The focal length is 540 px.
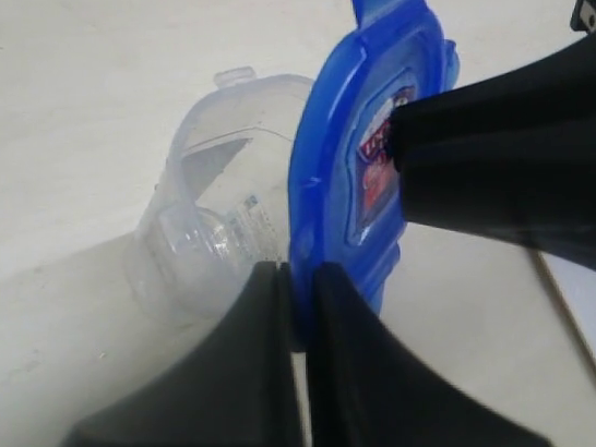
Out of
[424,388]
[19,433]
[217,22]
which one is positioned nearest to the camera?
[424,388]

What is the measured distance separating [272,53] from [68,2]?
0.142 m

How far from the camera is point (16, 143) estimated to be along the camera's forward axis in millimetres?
312

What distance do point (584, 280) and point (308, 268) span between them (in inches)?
16.50

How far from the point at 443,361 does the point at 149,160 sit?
0.243 metres

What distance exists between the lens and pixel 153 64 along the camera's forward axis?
1.178 ft

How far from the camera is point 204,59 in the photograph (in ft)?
1.237

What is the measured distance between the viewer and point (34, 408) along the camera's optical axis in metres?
0.282

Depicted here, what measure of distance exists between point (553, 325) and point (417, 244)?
134 millimetres

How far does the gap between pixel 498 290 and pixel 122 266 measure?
279mm

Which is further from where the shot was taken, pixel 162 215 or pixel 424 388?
pixel 162 215

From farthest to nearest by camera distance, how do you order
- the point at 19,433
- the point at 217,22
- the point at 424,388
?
the point at 217,22, the point at 19,433, the point at 424,388

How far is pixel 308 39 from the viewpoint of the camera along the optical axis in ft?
1.373

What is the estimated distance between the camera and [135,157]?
0.337 metres

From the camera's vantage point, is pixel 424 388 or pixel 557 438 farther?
pixel 557 438

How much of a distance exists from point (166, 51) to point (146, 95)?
38 mm

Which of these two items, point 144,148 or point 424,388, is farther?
point 144,148

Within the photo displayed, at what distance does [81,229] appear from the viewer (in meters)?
0.313

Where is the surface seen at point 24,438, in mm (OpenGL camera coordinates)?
(-134, -105, -277)

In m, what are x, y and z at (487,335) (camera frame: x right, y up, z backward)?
(0.140, -0.082, -0.405)

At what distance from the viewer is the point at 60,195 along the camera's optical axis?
0.314 m

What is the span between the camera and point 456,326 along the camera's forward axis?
0.397 metres

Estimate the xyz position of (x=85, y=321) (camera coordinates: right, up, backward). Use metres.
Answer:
(-0.116, -0.053, -0.302)
